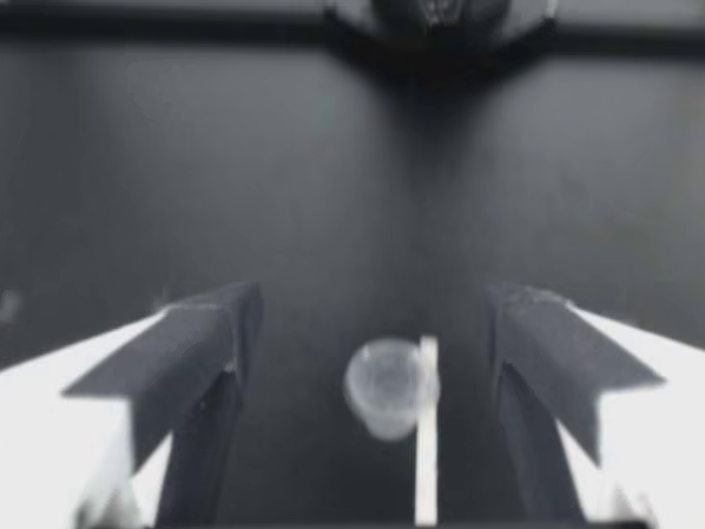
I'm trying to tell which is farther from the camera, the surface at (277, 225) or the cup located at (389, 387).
That's the surface at (277, 225).

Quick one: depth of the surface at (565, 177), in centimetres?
51.9cm.

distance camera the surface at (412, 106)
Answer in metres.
Roughly 0.582m from the viewpoint.

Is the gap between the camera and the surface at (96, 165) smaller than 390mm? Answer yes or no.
no

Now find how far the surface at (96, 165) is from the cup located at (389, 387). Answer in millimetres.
That's roughly 291mm.

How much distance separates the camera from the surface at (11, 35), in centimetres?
That's 67.4cm.

